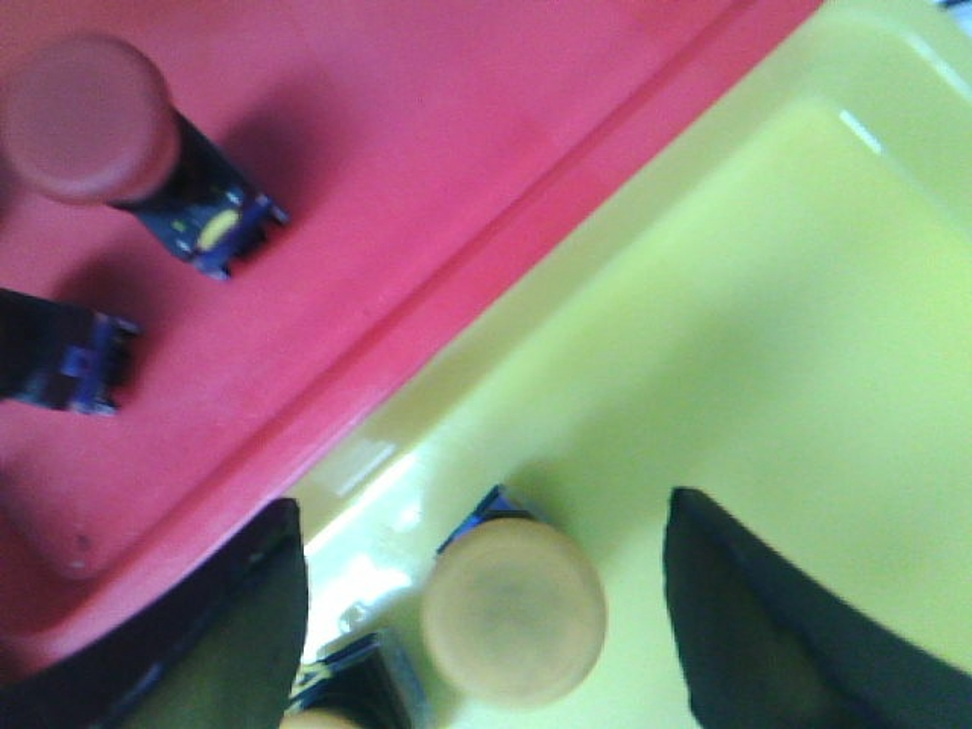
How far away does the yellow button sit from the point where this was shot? Around 154 mm
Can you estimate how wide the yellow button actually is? Around 38 mm
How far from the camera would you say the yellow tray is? Around 229 mm
